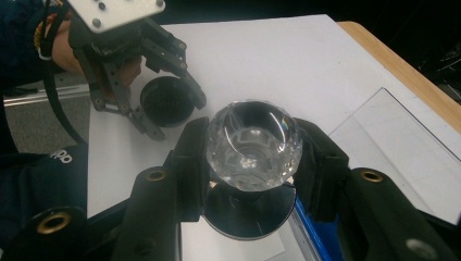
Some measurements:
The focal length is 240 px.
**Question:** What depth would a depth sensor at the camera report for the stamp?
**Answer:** Roughly 88 mm.

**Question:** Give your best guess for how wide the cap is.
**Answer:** Maybe 52 mm.

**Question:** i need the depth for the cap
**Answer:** Estimated at 240 mm.

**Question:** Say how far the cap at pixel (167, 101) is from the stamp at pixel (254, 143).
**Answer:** It's about 172 mm.

